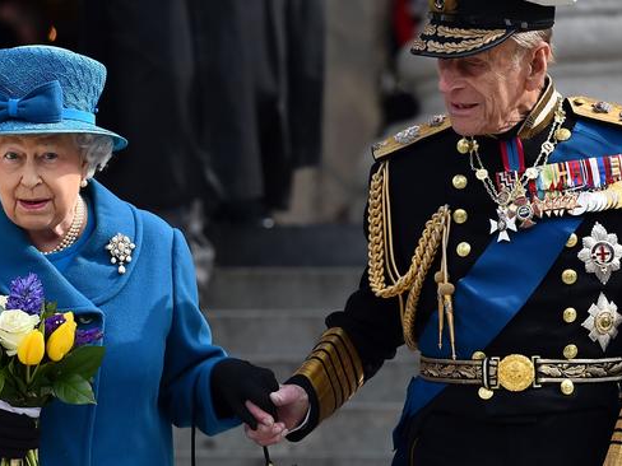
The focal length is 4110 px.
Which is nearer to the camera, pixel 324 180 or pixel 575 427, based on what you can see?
pixel 575 427

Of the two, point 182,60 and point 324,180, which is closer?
point 182,60

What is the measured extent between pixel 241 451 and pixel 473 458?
4.80 m

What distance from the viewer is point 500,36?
29.5 feet

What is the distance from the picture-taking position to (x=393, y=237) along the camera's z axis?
960 cm

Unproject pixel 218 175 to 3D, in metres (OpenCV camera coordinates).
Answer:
(-0.37, -0.23, 16.42)

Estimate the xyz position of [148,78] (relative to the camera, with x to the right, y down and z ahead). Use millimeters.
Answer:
(-630, -601, 15942)

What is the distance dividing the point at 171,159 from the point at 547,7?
696 centimetres

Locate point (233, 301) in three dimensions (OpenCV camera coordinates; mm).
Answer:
(-307, 272, 16389)

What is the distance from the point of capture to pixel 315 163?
17.9m

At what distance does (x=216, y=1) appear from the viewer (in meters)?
16.4

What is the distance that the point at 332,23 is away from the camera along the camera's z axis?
2417 cm

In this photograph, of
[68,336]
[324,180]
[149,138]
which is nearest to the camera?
[68,336]

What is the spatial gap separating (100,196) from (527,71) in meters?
1.07

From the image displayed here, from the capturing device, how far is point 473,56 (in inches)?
356

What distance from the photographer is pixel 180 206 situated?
52.9 ft

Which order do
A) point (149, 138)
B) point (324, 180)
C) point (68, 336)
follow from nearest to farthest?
point (68, 336) < point (149, 138) < point (324, 180)

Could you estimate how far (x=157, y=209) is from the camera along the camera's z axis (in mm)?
16059

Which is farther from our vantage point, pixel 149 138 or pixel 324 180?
pixel 324 180

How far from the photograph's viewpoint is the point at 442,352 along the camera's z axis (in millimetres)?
9275

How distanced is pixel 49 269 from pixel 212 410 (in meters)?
0.53

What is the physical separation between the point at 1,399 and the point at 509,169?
131cm

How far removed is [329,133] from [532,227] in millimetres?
15225
